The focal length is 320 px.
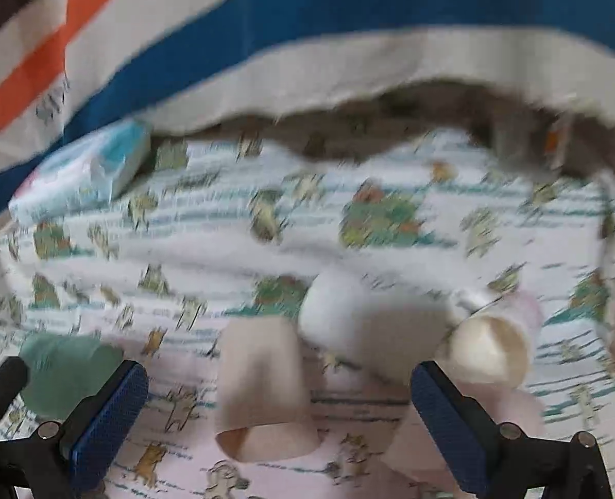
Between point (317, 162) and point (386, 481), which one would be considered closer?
point (386, 481)

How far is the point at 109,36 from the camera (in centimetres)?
22.5

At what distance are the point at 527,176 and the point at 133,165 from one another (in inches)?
16.23

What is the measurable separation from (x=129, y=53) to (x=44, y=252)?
0.277 metres

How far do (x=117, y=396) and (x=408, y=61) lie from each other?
0.267 meters

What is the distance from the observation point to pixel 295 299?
33.6 centimetres

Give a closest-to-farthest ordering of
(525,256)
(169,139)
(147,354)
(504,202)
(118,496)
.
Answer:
(118,496) → (504,202) → (525,256) → (147,354) → (169,139)

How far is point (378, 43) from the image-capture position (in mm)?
181

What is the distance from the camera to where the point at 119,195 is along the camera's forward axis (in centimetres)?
30.4

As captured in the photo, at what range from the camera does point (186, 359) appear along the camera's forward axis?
29.6cm

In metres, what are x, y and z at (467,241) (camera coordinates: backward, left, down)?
(-0.274, -0.152, -0.010)

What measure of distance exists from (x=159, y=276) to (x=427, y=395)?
1.033 feet

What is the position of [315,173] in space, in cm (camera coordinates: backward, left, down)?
(-27.0, -0.7, -6.6)

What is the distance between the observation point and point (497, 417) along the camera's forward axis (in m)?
0.137

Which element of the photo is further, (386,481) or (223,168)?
(223,168)

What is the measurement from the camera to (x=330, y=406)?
0.244 meters

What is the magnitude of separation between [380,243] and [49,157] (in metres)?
0.470

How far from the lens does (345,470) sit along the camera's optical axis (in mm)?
193

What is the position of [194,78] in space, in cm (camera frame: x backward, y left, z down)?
(-25.6, 10.3, -16.5)

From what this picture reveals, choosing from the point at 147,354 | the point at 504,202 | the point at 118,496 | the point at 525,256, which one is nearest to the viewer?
the point at 118,496

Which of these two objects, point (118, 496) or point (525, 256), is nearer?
point (118, 496)

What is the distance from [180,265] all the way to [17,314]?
0.411m

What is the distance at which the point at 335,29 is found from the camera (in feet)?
0.556
